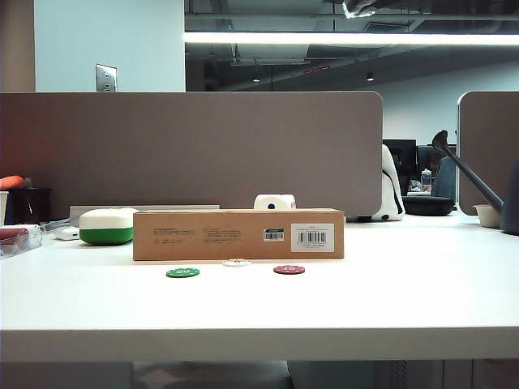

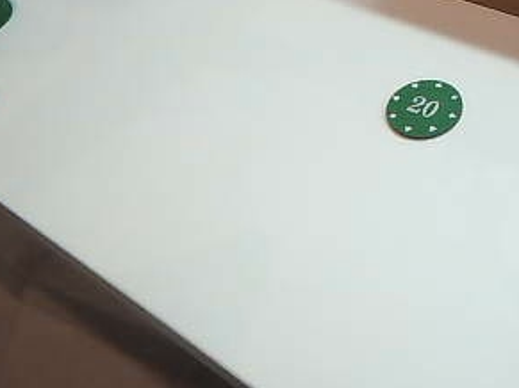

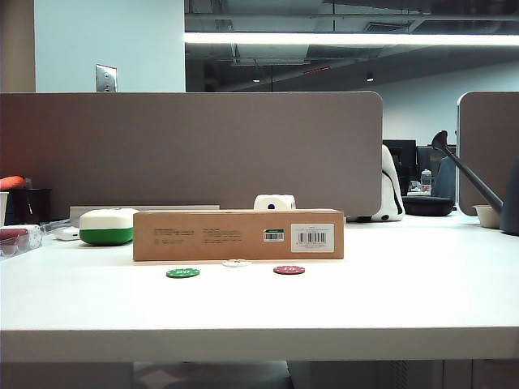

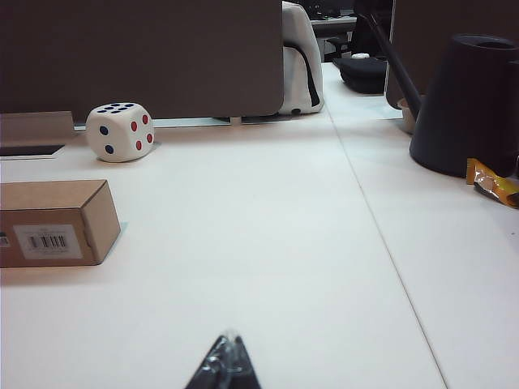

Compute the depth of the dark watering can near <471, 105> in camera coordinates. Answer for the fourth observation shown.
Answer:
47.4 cm.
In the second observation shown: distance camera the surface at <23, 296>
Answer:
133.0 cm.
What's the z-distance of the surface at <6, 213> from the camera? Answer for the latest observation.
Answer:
35.2 cm.
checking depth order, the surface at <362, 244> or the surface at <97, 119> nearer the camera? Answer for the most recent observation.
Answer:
The surface at <362, 244>.
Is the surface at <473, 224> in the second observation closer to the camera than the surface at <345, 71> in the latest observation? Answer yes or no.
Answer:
Yes.
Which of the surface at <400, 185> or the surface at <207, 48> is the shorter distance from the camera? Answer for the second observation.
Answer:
The surface at <400, 185>.
